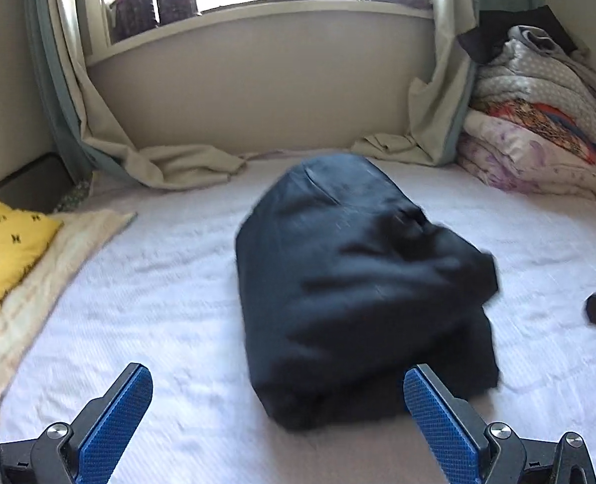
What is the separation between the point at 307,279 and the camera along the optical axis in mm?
257

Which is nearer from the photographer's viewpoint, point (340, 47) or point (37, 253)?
point (37, 253)

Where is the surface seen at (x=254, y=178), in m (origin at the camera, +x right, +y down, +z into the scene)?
(-0.122, -0.184, 0.854)

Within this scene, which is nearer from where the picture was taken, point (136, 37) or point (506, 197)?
point (506, 197)

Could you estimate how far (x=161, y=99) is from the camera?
0.889m

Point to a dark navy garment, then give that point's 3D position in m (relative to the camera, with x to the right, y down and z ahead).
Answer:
(360, 285), at (0.048, 0.033, 0.229)

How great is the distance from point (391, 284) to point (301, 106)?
0.886m

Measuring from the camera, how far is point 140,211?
0.754 m

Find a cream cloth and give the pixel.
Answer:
(11,320)

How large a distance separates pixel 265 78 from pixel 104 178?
0.656m

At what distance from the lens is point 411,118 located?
0.930 m

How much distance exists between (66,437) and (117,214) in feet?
2.581

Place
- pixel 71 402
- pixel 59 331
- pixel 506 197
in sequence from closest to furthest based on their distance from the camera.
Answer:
pixel 71 402
pixel 59 331
pixel 506 197

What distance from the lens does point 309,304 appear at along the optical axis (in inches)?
9.42

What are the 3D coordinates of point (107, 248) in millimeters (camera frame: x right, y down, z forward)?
(-446, 3, 620)

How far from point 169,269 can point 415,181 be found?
629 mm

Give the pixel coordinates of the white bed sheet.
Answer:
(165, 290)

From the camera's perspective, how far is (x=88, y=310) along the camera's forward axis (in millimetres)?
440

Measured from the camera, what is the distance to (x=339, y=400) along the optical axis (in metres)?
0.234

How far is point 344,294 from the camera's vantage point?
0.230 meters
